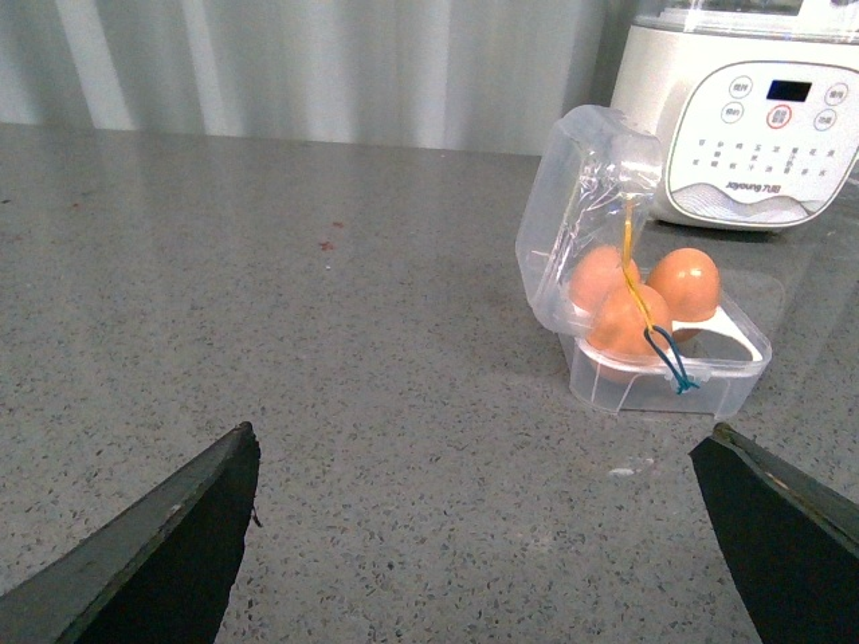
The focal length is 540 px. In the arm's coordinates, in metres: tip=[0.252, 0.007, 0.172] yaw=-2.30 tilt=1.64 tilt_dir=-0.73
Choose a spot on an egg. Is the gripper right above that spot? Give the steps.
Egg: pixel (597, 274)
Spot straight below the gripper: below the image
Error right in the image ≈ 0.069 m
Error up in the image ≈ 0.149 m
Image right, in the arm's axes = (cos(yaw), sin(yaw)) = (cos(-2.30), sin(-2.30)) = (-0.666, -0.746)
Image up, in the arm's axes = (-sin(yaw), cos(yaw)) = (0.746, -0.666)
Move = error right · image right + error up · image up = 0.069 · (-0.666, -0.746) + 0.149 · (0.746, -0.666) = (0.065, -0.151) m
Target = tip + move = (0.252, 0.007) + (0.065, -0.151) = (0.317, -0.144) m
Length of the move = √(0.065² + (-0.151)²) = 0.164 m
Lined up (within 0.02 m)? 0.164 ≥ 0.02, so no
